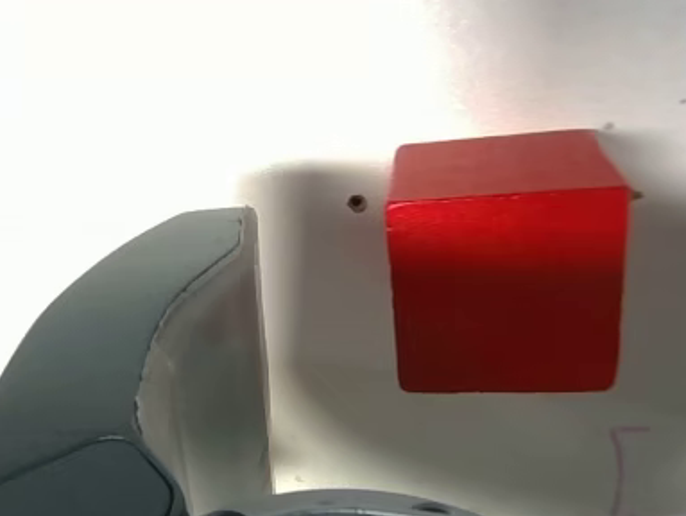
What distance separates the red cube at pixel (504, 291) from the camera? It's about 0.130 m away.
Between the point at (291, 470) and the point at (172, 131), what's closest to the camera? The point at (172, 131) is closer to the camera.
Compute the depth of the point at (282, 301) in camera coordinates. Somewhere near 0.182 m.
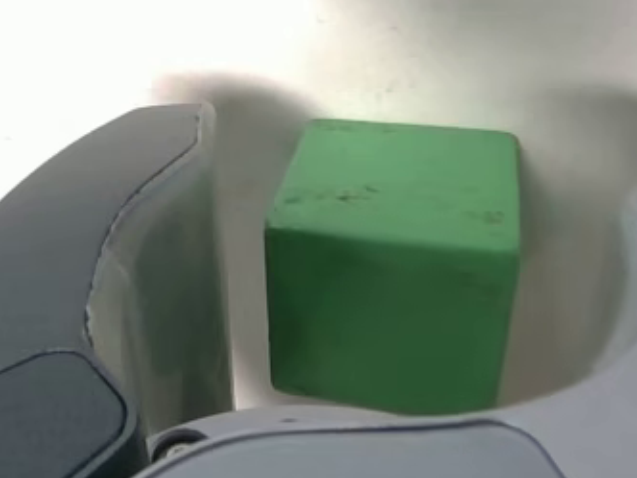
What distance separates the green cube at pixel (394, 267) from the camera? It's about 0.124 m away.
Between the point at (595, 139) and the point at (233, 294), what's closest to the camera? The point at (595, 139) is closer to the camera.
Compute the depth of the point at (187, 68) in camera coordinates. Somewhere near 0.154 m.
